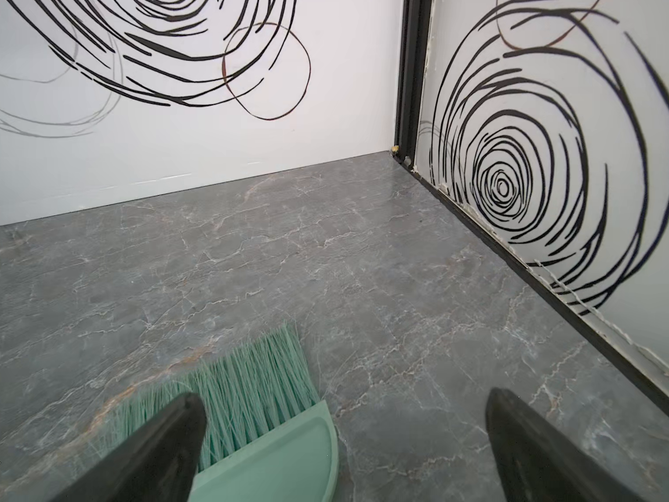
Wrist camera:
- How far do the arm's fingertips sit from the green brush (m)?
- about 0.114 metres
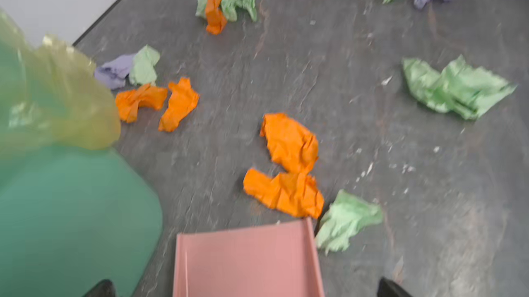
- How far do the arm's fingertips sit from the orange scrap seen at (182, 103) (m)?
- about 0.322 metres
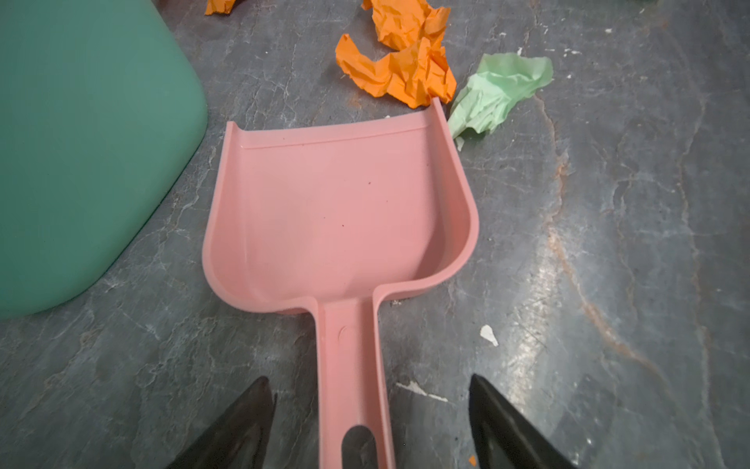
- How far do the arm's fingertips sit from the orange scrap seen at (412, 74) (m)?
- about 0.194 metres
